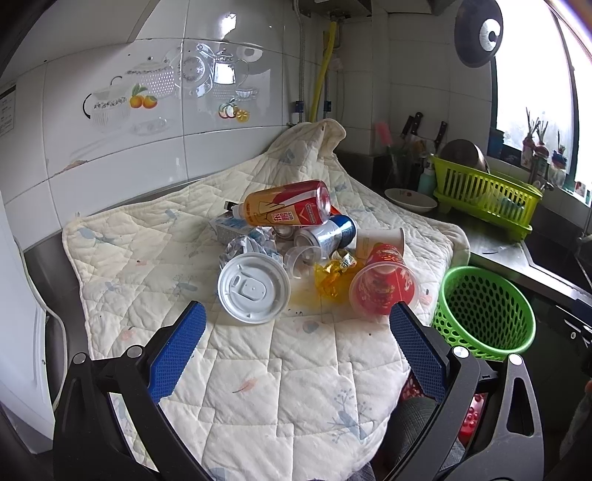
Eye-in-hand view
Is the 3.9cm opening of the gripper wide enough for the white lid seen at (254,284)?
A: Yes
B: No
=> B
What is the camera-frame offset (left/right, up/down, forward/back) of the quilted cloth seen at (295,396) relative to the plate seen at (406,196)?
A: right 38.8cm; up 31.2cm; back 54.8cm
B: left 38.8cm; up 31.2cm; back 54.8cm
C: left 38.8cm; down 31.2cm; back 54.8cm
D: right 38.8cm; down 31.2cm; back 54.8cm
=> C
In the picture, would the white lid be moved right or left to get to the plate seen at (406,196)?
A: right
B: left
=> A
